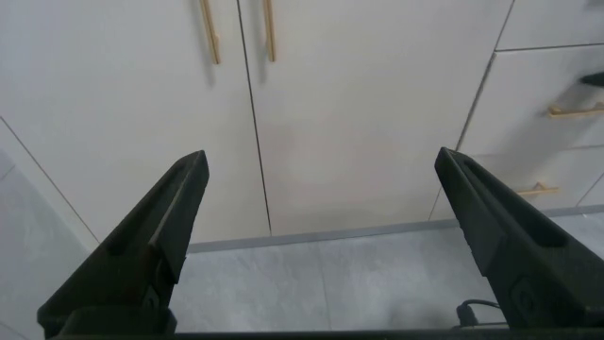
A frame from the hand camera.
Of the spot at pixel [294, 303] and the double doors at [359, 123], nearest the camera position is the double doors at [359, 123].
Checking the spot at pixel [200, 92] against the spot at pixel [569, 89], the farther from the camera turns out to be the spot at pixel [569, 89].
Looking through the camera, the spot at pixel [134, 93] is about 462 millimetres away.
In this image, the depth of the spot at pixel [358, 148] is roughly 599 millimetres.
Between the spot at pixel [450, 286] and the spot at pixel [530, 70], the lens is nearest to the spot at pixel [530, 70].
The actual distance between the spot at pixel [134, 93] and the spot at pixel [200, 92] is close to 97 millimetres.
